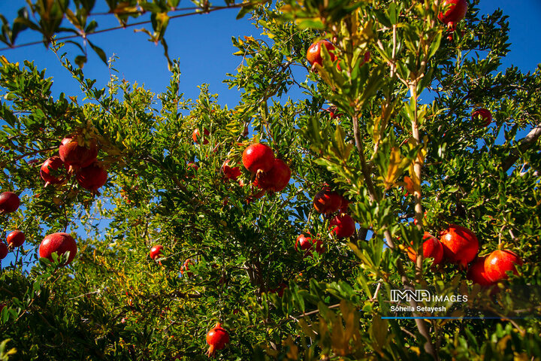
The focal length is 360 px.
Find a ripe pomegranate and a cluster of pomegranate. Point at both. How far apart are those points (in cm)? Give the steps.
Ripe pomegranate: pixel (459, 244), depth: about 79.9 cm
Cluster of pomegranate: pixel (467, 254), depth: about 80.5 cm
Gap in the image plane: about 3.1 cm
Depth gap = 80.5 - 79.9 = 0.6 cm
Distance = sqrt(gap in the image plane^2 + depth gap^2) = sqrt(3.1^2 + 0.6^2) = 3.2 cm
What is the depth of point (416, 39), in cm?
72.1
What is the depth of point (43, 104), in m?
0.965
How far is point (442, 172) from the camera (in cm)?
100.9
